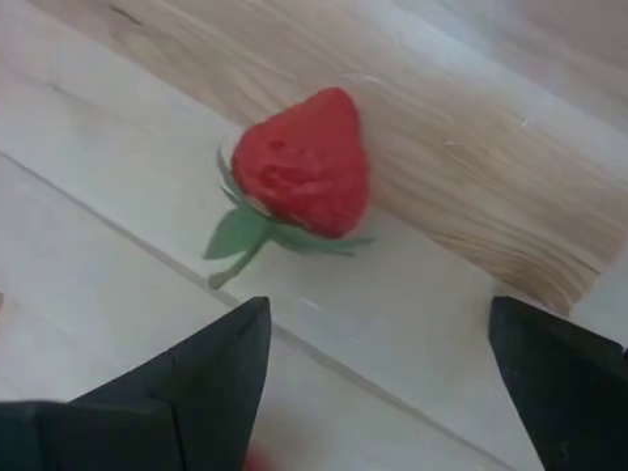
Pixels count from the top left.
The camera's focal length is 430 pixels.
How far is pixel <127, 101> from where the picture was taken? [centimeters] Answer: 12.1 cm
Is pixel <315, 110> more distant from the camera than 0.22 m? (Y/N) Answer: N
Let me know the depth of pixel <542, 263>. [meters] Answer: 0.101 m
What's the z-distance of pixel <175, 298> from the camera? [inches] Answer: 5.0 in
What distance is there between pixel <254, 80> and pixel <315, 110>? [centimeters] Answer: 2.1 cm
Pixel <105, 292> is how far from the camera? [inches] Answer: 5.3 in
